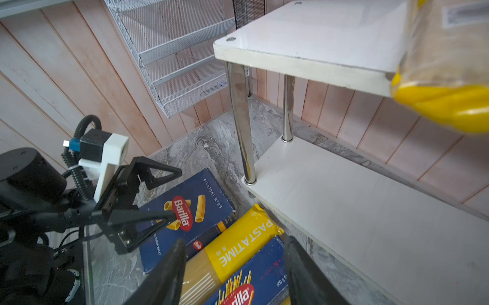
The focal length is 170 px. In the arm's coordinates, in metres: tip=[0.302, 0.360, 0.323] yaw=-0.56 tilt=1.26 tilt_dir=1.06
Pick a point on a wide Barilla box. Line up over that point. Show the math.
Wide Barilla box: pixel (209, 195)
Spot straight below the gripper: (257, 301)
Offset right in the image ~ -0.090 m
Offset up in the image ~ 0.182 m
Image right, in the arm's axes = (cos(yaw), sin(yaw)) = (cos(-0.56), sin(-0.56)) = (0.847, -0.531)
Image up, in the arm's axes = (-sin(yaw), cos(yaw)) = (0.531, 0.847)
Move = offset right * image right + offset up * image up = -0.090 * (0.847, -0.531) + 0.182 * (0.531, 0.847) = (0.020, 0.202) m
Goal = tip + move = (0.302, 0.360) + (0.020, 0.202) = (0.322, 0.562) m
Length of the move = sqrt(0.020**2 + 0.202**2) = 0.203 m
Lined up to begin with (within 0.02 m)? 0.203 >= 0.02, so no
